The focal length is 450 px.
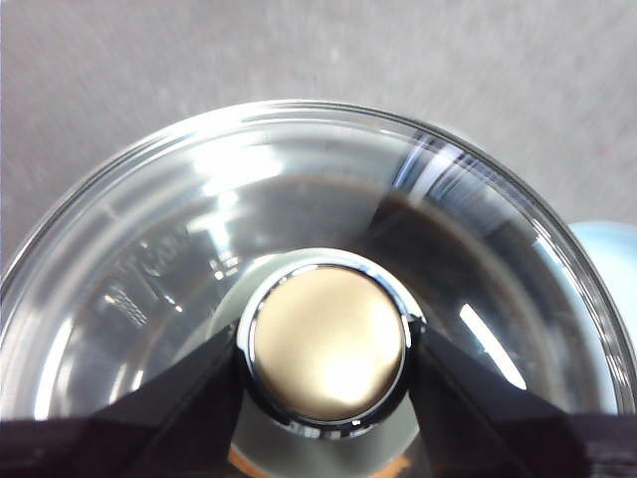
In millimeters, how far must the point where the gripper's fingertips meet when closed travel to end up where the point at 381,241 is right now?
74

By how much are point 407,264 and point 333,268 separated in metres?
0.09

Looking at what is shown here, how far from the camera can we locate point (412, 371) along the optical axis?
12.3cm

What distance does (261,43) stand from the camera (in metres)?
0.45

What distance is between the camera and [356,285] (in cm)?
11.2

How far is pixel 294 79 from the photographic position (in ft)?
1.42

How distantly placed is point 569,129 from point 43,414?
457mm

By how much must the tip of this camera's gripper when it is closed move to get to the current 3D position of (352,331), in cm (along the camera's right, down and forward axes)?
(0.6, -0.5, -2.5)

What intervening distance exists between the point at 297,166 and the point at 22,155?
301mm

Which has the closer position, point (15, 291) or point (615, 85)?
point (15, 291)

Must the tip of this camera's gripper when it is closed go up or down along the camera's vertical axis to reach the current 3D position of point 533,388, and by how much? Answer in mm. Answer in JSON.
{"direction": "down", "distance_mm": 31}

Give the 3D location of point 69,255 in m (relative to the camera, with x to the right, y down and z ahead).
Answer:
(-0.096, 0.006, 0.170)

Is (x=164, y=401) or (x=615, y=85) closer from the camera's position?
(x=164, y=401)

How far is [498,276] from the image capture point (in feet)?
0.60

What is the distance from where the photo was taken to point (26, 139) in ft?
1.25

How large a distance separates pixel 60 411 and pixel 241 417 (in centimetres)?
9.5

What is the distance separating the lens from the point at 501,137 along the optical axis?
419 millimetres

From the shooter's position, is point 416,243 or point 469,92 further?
point 469,92

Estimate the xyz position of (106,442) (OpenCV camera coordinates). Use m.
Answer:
(-0.031, 0.029, 0.065)

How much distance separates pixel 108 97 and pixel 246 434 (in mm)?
381

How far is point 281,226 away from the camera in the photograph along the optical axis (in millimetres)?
200

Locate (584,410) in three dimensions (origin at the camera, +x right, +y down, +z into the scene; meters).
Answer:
(0.096, 0.063, 0.168)

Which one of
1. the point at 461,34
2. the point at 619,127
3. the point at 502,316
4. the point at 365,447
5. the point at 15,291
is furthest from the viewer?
the point at 461,34

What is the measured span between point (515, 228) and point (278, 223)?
0.322 ft

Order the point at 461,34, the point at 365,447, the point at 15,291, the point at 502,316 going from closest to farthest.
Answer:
the point at 365,447 < the point at 15,291 < the point at 502,316 < the point at 461,34

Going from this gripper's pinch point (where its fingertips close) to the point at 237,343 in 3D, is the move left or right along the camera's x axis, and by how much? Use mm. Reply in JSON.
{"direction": "left", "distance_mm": 22}

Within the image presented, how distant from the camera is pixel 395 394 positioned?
0.10m
